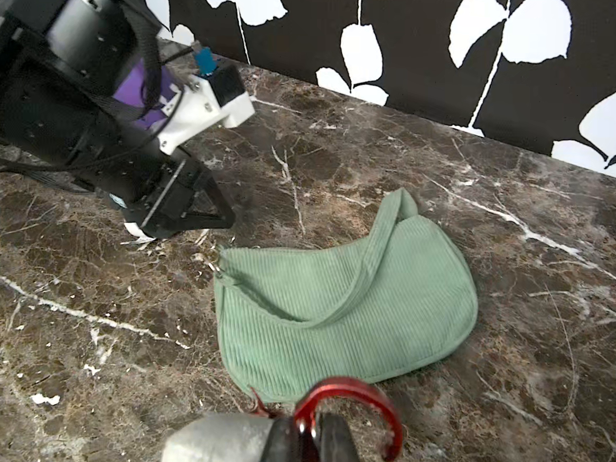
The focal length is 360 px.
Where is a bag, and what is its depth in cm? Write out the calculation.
Pixel: (364, 308)
Edges: (219, 344), (464, 259)
Size in the image = sqrt((464 - 219)^2 + (344 - 259)^2) = 259 px
Physical size: about 26.6 cm
Depth = focal length * physical size / size in the image = 360 * 26.6 / 259 = 37.0 cm
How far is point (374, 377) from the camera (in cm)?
32.1
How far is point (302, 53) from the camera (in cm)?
62.5
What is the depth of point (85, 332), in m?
0.381
